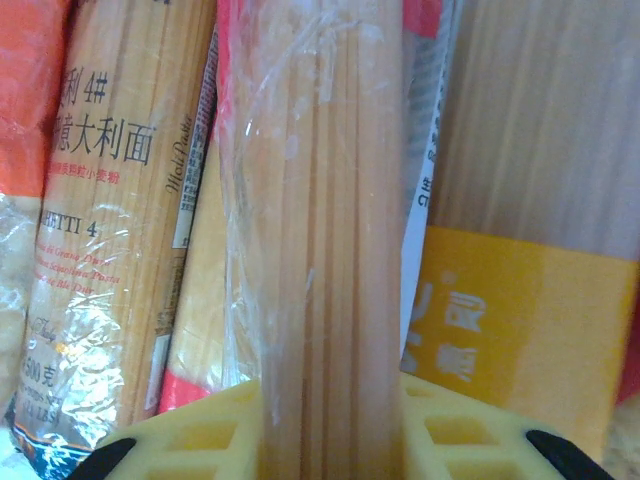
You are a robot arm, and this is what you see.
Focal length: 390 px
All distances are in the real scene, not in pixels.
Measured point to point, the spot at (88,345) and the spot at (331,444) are 119 millimeters apart.
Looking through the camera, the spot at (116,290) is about 144 millimeters away.
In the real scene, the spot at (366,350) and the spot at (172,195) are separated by 110 millimeters, point to point.
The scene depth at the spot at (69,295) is 144 millimeters.
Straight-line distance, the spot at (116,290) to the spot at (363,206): 115 millimeters.
